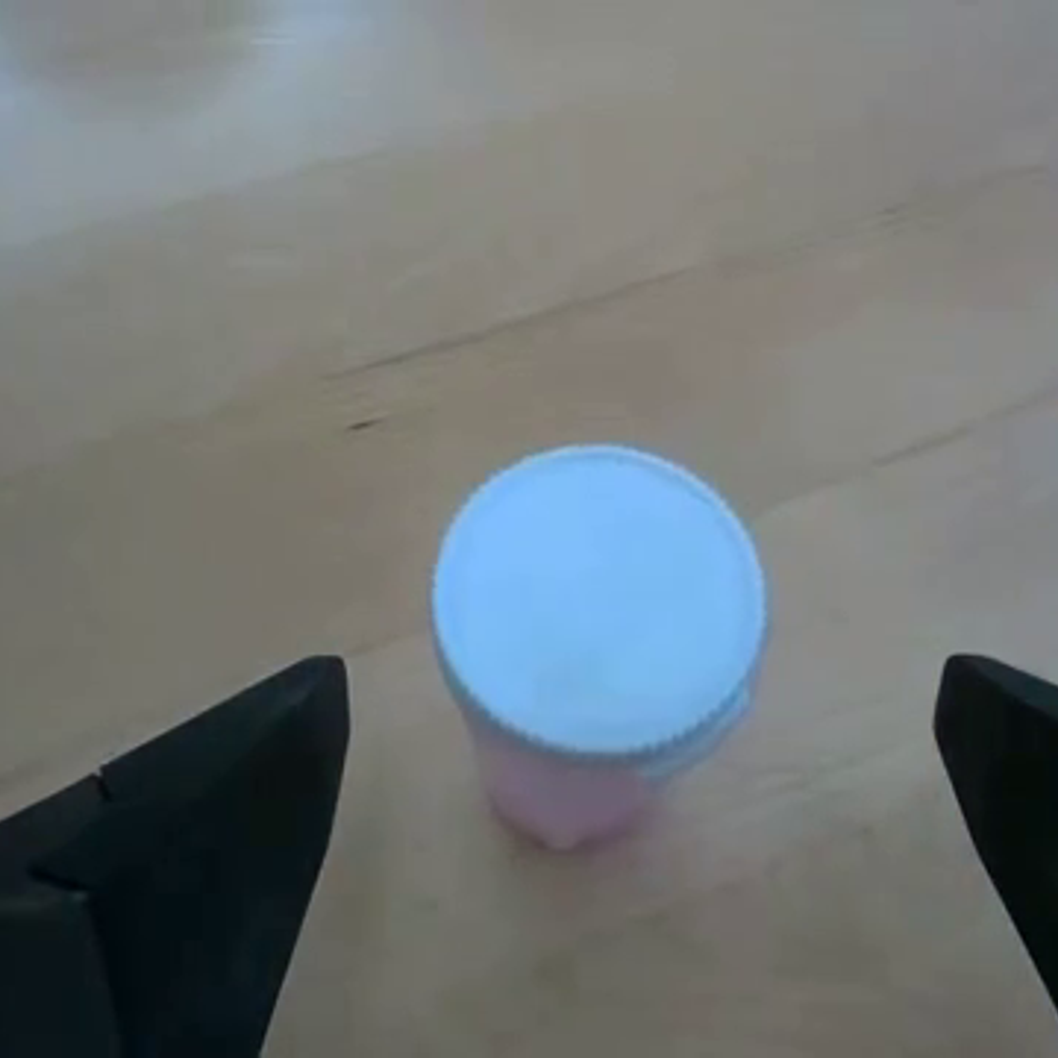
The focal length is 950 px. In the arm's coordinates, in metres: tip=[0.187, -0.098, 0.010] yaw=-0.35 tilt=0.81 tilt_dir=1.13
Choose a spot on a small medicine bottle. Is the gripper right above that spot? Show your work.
Small medicine bottle: at (595, 636)
Spot straight below the gripper: (628, 703)
Offset right in the picture ≈ -0.009 m
Offset up in the picture ≈ -0.007 m (measured parallel to the ground, though from here the point appears above the landing spot)
Picture right, in the arm's axes = (cos(yaw), sin(yaw)) = (cos(-0.35), sin(-0.35)) = (0.939, -0.343)
Picture up, in the arm's axes = (-sin(yaw), cos(yaw)) = (0.343, 0.939)
Move = offset right * picture right + offset up * picture up = -0.009 * (0.939, -0.343) + (-0.007) * (0.343, 0.939) = (-0.011, -0.003) m
Goal = tip + move = (0.187, -0.098) + (-0.011, -0.003) = (0.176, -0.101) m
Length of the move = sqrt((-0.011)^2 + (-0.003)^2) = 0.011 m
Lined up (within 0.02 m)? 0.011 < 0.02, so yes
